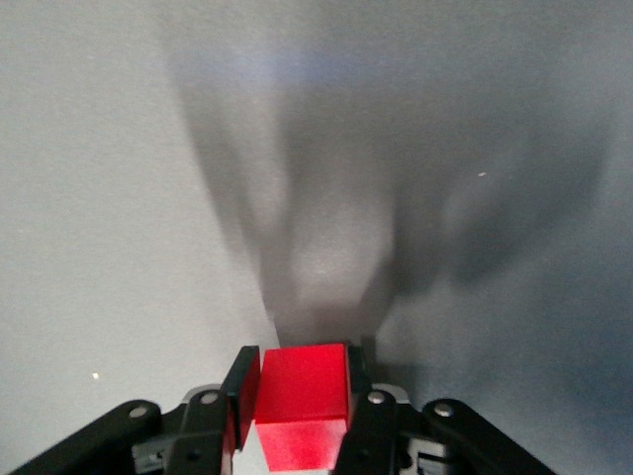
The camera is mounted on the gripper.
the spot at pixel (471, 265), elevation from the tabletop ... 0.0 centimeters.
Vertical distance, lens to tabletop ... 12.4 centimeters.
